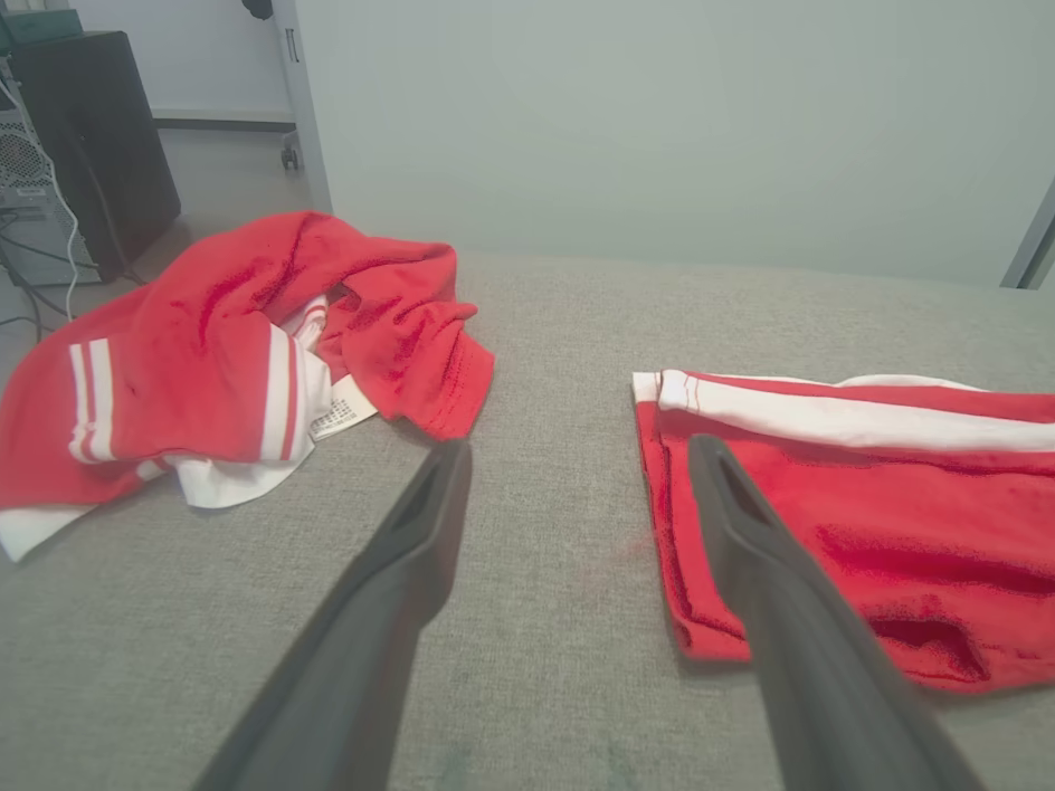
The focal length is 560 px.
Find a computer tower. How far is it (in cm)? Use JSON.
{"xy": [69, 77], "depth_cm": 102.1}
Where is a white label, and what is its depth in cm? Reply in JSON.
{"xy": [352, 409], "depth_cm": 26.4}
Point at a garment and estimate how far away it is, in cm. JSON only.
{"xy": [1053, 535], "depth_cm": 19.8}
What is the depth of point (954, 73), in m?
0.623
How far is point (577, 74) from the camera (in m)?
0.642
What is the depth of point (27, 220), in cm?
106.0
